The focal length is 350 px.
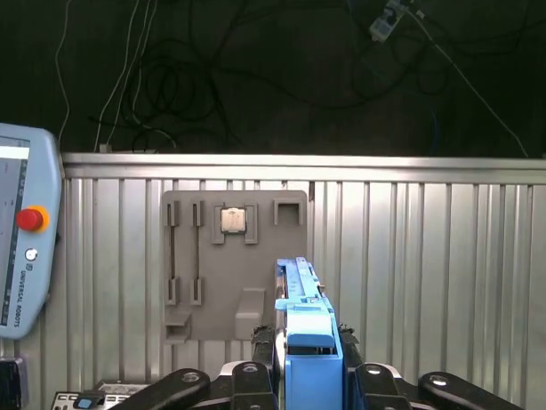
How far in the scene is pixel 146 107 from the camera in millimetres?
1355

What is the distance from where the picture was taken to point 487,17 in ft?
4.352

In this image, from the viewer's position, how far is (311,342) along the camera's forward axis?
0.440 feet

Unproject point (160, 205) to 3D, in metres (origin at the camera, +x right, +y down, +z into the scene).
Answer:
(-0.165, 0.000, 0.516)

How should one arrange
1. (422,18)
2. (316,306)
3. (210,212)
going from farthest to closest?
(422,18) > (210,212) > (316,306)

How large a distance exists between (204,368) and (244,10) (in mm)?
1275

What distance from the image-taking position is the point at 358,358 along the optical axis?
0.429 ft

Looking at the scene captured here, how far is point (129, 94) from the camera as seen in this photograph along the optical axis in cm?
135.7

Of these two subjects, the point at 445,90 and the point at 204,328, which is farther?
the point at 445,90

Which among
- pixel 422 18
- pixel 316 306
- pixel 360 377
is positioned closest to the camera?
pixel 360 377

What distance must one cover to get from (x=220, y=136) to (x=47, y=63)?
0.744 m

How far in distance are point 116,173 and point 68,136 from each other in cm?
104.6

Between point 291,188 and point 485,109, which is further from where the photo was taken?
point 485,109

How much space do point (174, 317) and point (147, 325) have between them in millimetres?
61

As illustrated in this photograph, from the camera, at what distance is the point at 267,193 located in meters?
0.507

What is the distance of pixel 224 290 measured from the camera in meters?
0.509

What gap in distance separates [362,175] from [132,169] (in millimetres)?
336

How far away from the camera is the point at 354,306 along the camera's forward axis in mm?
515

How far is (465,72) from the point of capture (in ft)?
4.370

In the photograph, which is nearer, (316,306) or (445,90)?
(316,306)

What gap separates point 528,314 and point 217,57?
4.095 ft

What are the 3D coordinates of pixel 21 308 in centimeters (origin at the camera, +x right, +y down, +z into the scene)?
(-35.0, 14.4, 48.1)

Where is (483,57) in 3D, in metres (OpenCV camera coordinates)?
(0.800, -0.561, 1.330)
